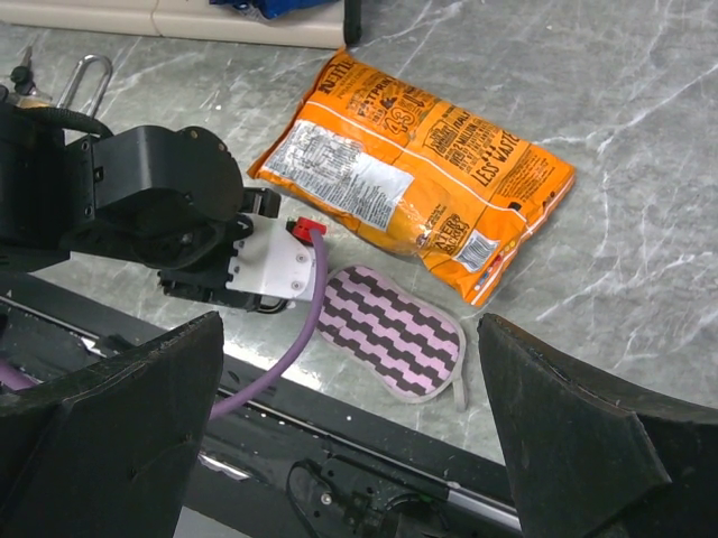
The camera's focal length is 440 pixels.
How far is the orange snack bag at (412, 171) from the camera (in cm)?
44.0
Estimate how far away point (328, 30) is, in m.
0.466
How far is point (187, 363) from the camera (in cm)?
11.7
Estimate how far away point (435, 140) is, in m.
0.422
